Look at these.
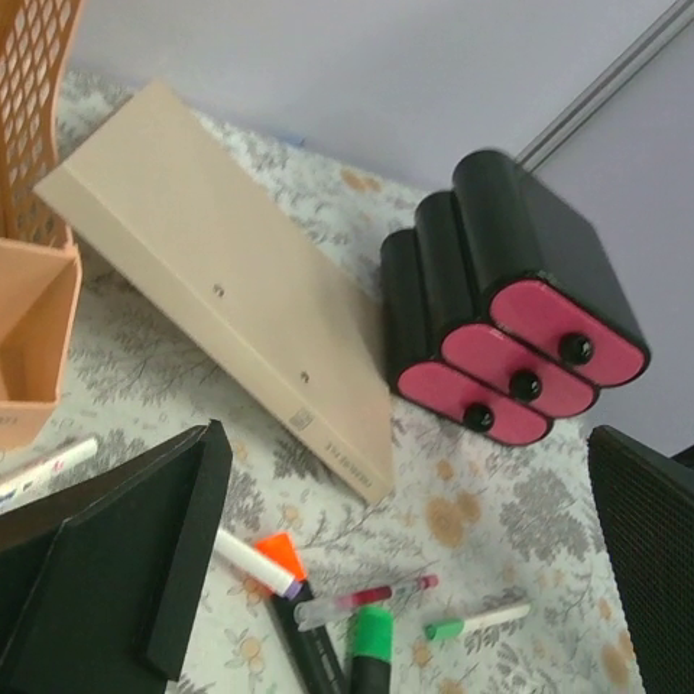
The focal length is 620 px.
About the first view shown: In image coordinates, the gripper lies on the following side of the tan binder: right.
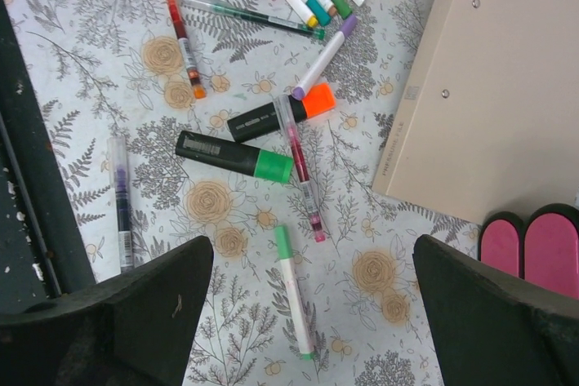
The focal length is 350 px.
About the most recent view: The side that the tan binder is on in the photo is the right.
